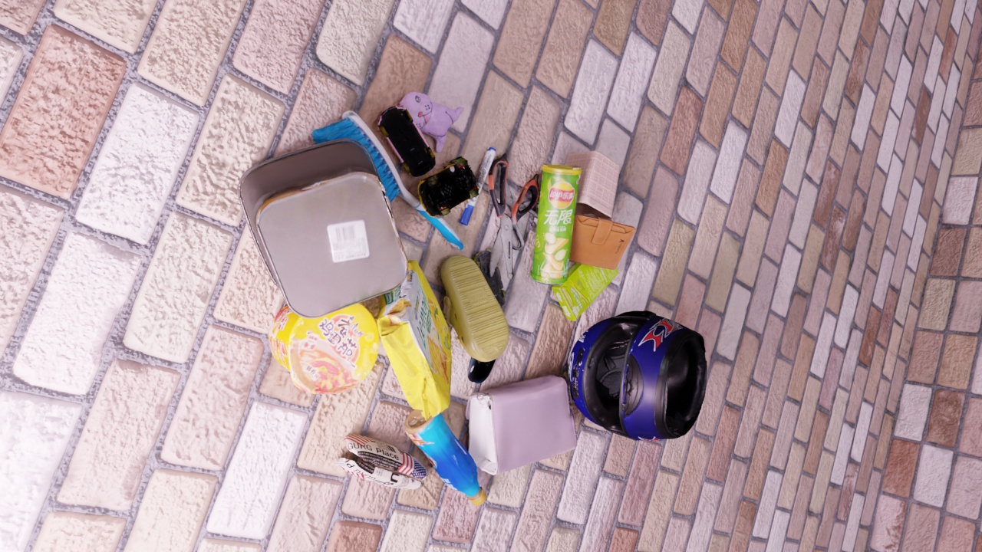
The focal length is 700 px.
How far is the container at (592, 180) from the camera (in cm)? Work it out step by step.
Endpoints: (596, 151), (597, 211)
Physical size ≈ 11.6 cm
Size in the image = √((597 - 596)² + (211 - 151)²) = 60 px
Depth = focal length · physical size / size in the image = 700 · 11.6 / 60 = 135.3 cm
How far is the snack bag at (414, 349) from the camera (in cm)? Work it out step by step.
Endpoints: (394, 288), (446, 408)
Physical size ≈ 19.9 cm
Size in the image = √((446 - 394)² + (408 - 288)²) = 131 px
Depth = focal length · physical size / size in the image = 700 · 19.9 / 131 = 106.3 cm
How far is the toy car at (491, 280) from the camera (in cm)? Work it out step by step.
Endpoints: (475, 253), (504, 304)
Physical size ≈ 10.3 cm
Size in the image = √((504 - 475)² + (304 - 253)²) = 59 px
Depth = focal length · physical size / size in the image = 700 · 10.3 / 59 = 122.2 cm
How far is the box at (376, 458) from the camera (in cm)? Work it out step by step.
Endpoints: (344, 448), (426, 475)
Physical size ≈ 13.8 cm
Size in the image = √((426 - 344)² + (475 - 448)²) = 86 px
Depth = focal length · physical size / size in the image = 700 · 13.8 / 86 = 112.3 cm
